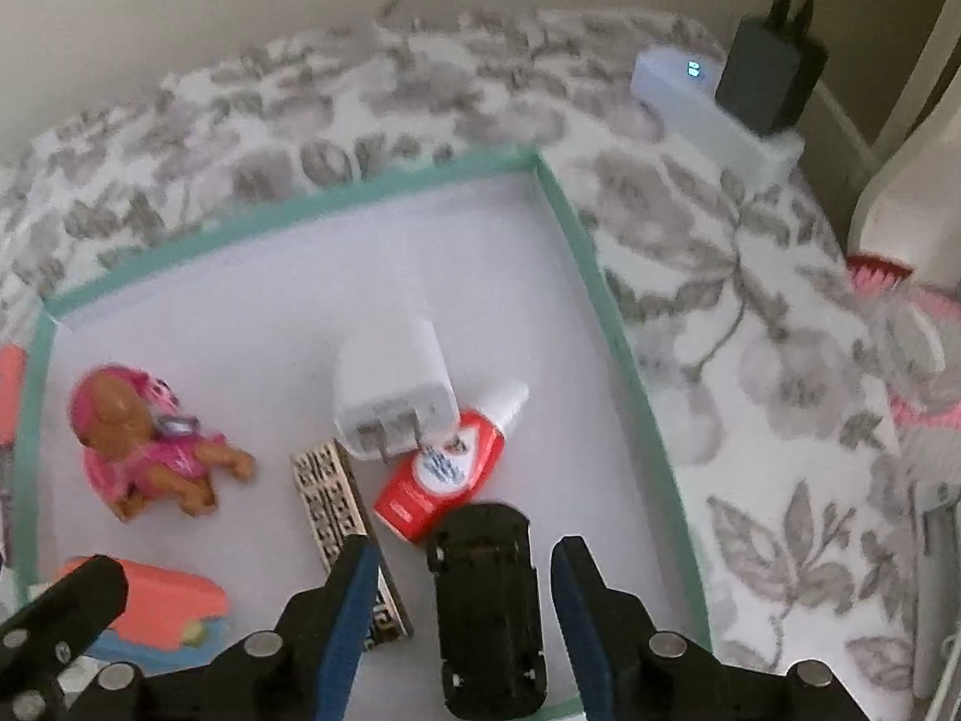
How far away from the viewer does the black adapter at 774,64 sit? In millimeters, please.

176 mm.

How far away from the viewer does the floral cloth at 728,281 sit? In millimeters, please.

221 mm.

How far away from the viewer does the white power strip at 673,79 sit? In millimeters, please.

240 mm.

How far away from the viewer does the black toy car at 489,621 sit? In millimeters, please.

155 mm.

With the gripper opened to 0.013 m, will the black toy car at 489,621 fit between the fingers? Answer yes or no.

No.

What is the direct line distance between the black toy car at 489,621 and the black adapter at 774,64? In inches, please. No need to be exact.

11 in.

